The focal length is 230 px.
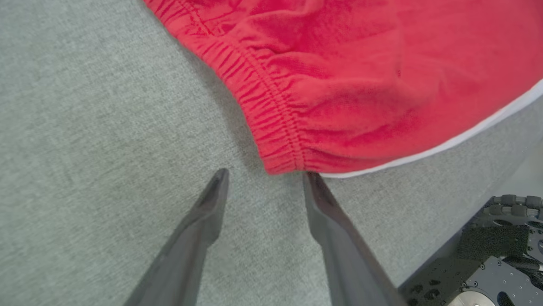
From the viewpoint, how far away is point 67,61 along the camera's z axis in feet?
0.33

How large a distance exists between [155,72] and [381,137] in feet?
0.37

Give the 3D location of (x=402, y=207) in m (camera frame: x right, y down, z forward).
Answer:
(0.071, 0.030, 0.124)

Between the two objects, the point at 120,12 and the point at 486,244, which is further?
the point at 486,244

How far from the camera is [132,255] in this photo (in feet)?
0.29

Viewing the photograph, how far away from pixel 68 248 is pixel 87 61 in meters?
0.08

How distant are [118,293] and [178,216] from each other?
0.04m

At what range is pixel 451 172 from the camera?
13.9 centimetres

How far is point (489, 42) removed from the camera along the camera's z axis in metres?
0.15

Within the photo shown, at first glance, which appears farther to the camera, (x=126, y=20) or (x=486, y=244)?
(x=486, y=244)

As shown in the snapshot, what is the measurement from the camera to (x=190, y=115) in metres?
0.10

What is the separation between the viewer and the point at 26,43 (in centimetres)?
9.9

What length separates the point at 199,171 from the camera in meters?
0.10

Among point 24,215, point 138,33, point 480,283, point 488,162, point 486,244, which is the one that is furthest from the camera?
point 486,244

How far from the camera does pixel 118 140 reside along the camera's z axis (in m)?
0.10

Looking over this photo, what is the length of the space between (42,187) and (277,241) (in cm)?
10.2

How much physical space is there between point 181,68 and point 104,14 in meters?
0.05

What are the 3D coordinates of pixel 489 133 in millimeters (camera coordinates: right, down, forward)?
(150, -13, 155)

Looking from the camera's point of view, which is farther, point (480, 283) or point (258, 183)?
point (480, 283)

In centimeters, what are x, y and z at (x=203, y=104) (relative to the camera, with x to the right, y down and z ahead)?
(-3.2, -2.3, 10.6)

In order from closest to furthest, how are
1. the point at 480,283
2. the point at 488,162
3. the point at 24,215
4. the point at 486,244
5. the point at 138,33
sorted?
the point at 24,215, the point at 138,33, the point at 488,162, the point at 480,283, the point at 486,244

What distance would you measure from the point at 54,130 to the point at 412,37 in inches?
7.59

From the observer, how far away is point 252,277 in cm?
9.7
